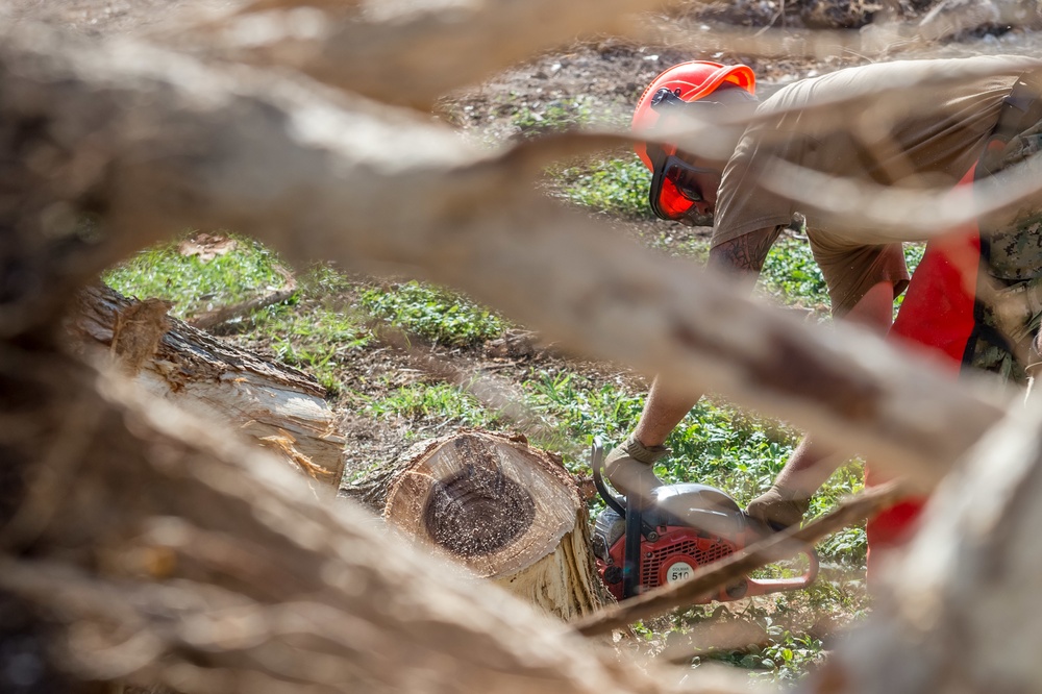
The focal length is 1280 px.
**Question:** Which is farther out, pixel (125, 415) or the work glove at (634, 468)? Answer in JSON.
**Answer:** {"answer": "work glove at (634, 468)"}

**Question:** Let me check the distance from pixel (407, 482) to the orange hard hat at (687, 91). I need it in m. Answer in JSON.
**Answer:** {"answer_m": 1.00}

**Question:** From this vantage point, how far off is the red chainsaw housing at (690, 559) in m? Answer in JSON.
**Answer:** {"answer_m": 2.47}

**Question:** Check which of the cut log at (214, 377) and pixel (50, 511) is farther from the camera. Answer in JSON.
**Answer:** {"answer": "cut log at (214, 377)"}

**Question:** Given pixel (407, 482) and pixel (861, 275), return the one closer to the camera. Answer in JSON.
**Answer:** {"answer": "pixel (407, 482)"}

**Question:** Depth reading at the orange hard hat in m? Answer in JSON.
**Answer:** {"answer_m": 2.61}

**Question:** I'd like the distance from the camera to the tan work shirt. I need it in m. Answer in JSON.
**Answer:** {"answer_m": 2.42}

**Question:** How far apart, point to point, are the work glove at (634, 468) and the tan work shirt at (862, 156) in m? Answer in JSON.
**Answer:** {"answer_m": 0.75}

